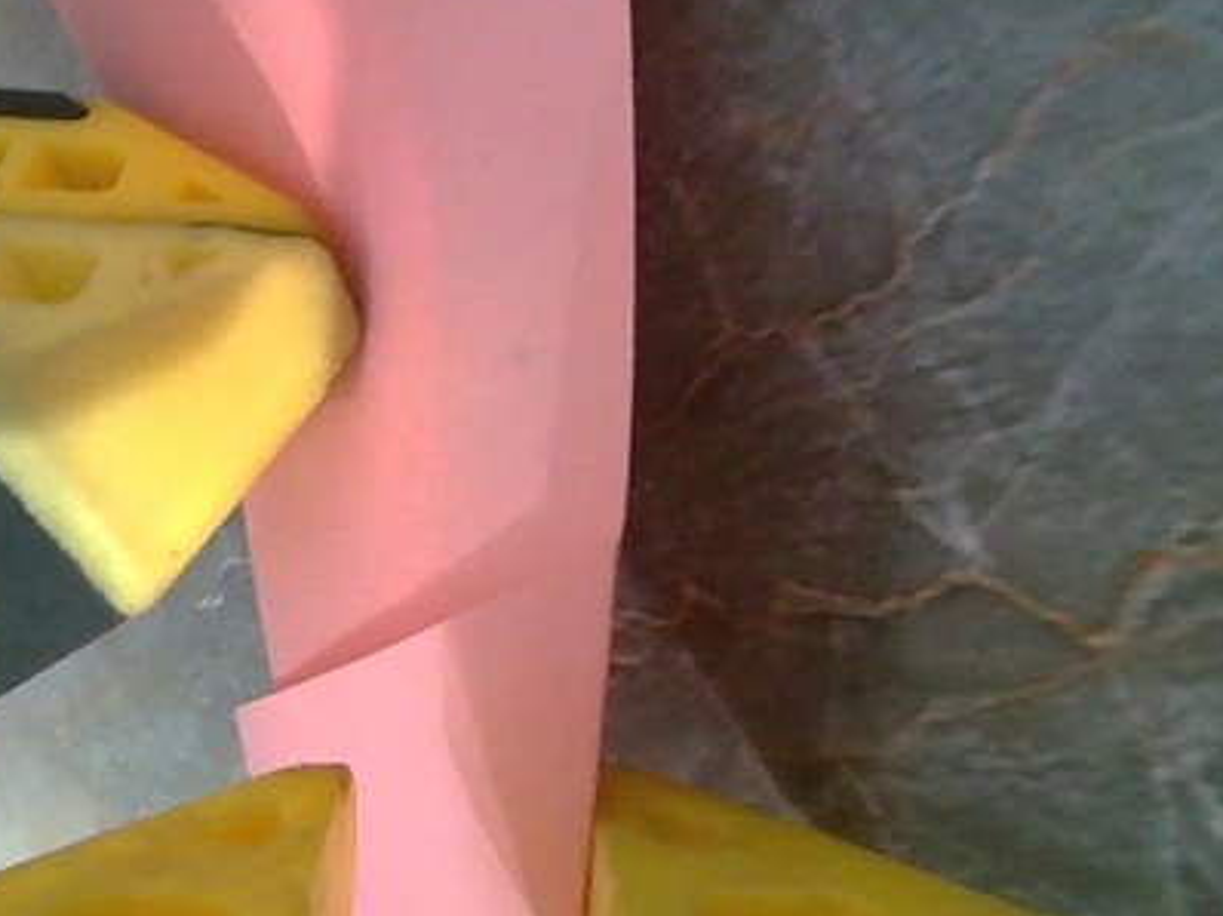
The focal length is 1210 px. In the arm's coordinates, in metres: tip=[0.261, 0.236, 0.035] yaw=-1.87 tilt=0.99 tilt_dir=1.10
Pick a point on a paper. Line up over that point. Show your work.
Paper: pixel (450, 102)
Spot straight below the gripper: (652, 737)
Offset right in the picture: about -0.025 m
Offset up in the picture: about 0.052 m
Picture right, in the arm's axes = (cos(yaw), sin(yaw)) = (cos(-1.87), sin(-1.87)) = (-0.295, -0.956)
Picture up, in the arm's axes = (-sin(yaw), cos(yaw)) = (0.956, -0.295)
Move = offset right * picture right + offset up * picture up = -0.025 * (-0.295, -0.956) + 0.052 * (0.956, -0.295) = (0.057, 0.009) m
Target = tip + move = (0.261, 0.236) + (0.057, 0.009) = (0.318, 0.245) m
Length of the move = sqrt(0.057^2 + 0.009^2) = 0.058 m
Lined up already (within 0.02 m)? 0.058 >= 0.02, so no
